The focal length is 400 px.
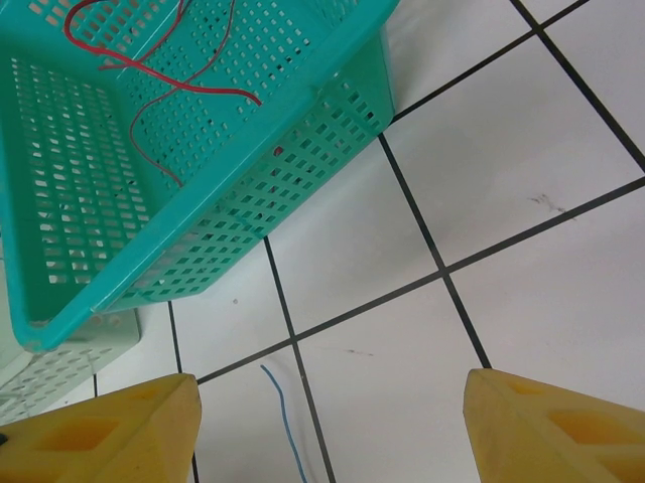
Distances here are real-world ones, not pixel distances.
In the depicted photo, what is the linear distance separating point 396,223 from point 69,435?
18.7cm

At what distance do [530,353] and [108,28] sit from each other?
0.453 metres

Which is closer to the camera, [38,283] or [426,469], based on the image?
[426,469]

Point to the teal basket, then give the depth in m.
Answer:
(252, 191), 0.204 m

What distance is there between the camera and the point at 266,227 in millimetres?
257

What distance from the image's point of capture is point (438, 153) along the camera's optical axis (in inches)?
8.86

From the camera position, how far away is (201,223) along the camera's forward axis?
0.199 meters

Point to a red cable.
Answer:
[180, 85]

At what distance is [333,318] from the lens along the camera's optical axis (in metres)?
0.235

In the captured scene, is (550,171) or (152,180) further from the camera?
(152,180)

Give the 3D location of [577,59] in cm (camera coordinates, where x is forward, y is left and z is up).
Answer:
(19.9, -12.9, 9.4)

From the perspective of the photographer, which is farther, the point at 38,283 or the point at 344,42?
the point at 38,283

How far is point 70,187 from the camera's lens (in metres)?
0.288

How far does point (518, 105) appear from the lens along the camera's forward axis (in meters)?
0.209

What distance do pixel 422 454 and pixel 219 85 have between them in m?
0.307

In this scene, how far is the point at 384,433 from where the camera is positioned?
205mm

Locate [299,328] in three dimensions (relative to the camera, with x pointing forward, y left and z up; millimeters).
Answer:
(245, 14, -51)

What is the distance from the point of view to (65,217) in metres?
0.267

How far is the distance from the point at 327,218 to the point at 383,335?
0.081 metres

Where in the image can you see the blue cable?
[285, 423]
